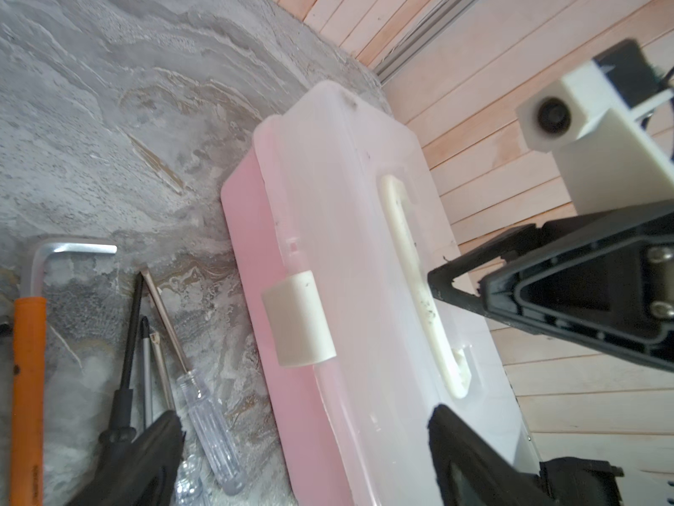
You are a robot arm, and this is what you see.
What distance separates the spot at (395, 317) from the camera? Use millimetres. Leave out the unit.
148
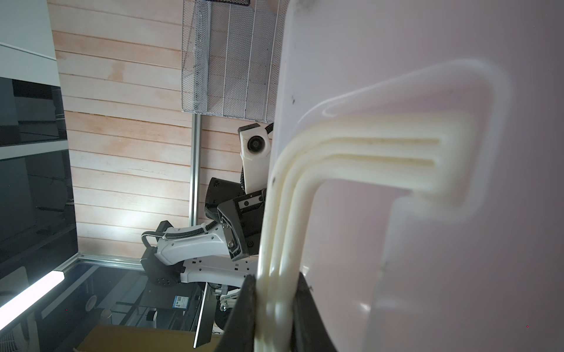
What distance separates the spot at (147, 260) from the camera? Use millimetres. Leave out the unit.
409
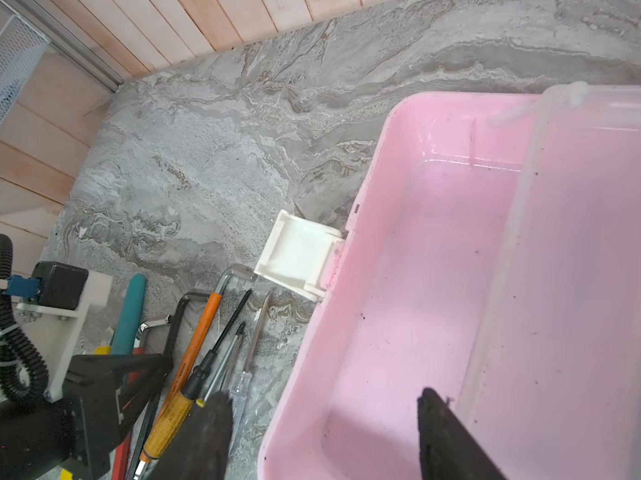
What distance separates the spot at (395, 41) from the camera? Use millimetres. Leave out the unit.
347
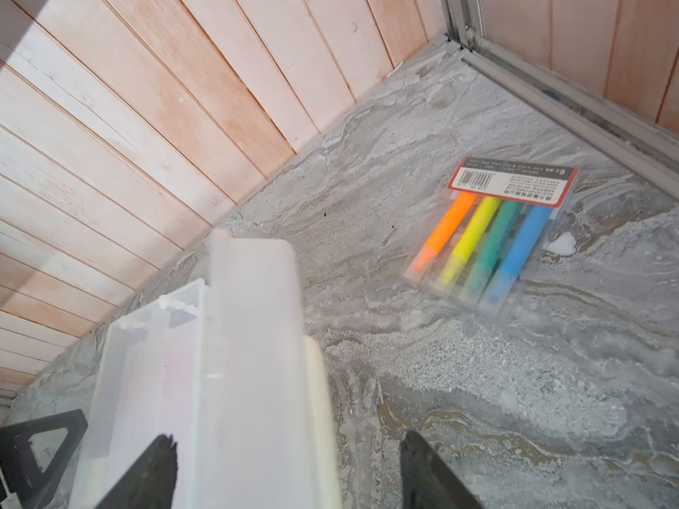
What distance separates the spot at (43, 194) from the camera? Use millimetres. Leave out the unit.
447
